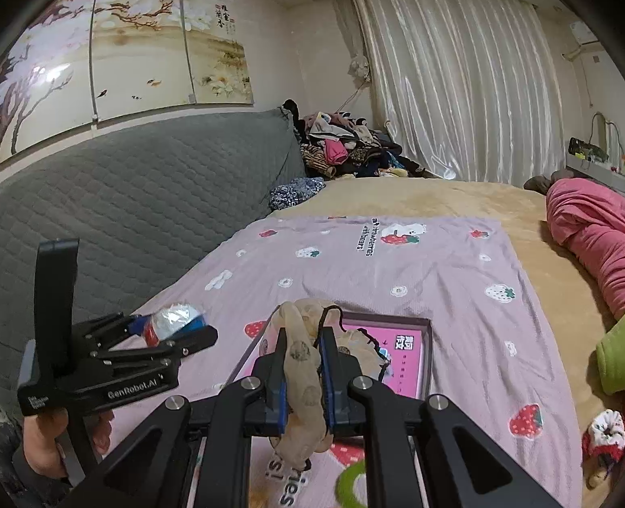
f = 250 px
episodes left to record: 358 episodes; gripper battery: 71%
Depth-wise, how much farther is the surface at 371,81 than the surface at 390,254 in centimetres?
139.9
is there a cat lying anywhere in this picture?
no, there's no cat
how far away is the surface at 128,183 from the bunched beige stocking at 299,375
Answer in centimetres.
86.6
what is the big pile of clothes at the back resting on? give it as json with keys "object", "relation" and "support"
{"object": "pile of clothes", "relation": "on", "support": "bed"}
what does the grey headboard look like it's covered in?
quilted fabric
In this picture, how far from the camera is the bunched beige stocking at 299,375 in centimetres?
9.0
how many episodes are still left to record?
there are 358 episodes left to record.
